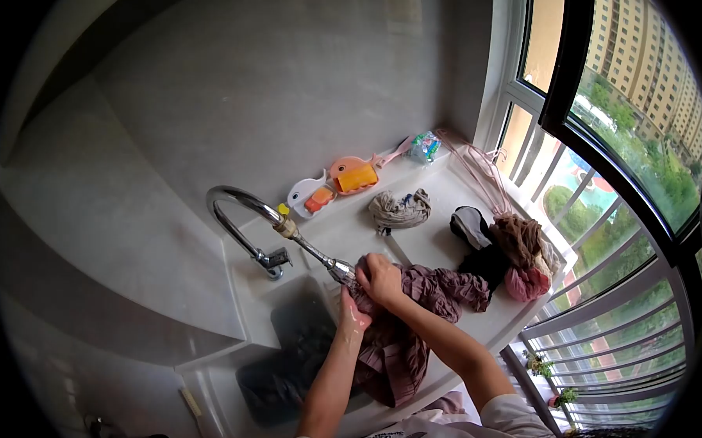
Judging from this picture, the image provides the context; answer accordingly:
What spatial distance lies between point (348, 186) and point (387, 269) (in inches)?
10.85

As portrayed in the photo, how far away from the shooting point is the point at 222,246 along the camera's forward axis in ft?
2.217

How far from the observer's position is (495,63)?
50.5 cm

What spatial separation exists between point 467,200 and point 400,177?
0.744 feet

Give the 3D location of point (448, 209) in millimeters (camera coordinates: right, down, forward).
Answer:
(291, -29, 679)

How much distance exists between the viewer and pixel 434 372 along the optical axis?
446 mm

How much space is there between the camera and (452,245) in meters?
0.603

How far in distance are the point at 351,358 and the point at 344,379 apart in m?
0.049

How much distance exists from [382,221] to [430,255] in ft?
0.535

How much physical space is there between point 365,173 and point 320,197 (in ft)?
0.480

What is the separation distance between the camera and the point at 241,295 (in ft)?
1.987

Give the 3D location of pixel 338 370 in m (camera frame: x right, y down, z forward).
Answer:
(-0.025, 0.307, 0.418)

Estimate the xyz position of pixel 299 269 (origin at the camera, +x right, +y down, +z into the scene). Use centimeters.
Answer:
(-14.9, 14.7, 68.1)

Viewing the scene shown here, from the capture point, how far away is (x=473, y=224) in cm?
55.9

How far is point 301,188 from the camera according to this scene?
0.663 m

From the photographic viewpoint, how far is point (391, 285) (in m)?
0.491

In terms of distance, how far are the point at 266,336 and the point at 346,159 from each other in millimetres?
562

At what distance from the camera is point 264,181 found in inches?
24.53
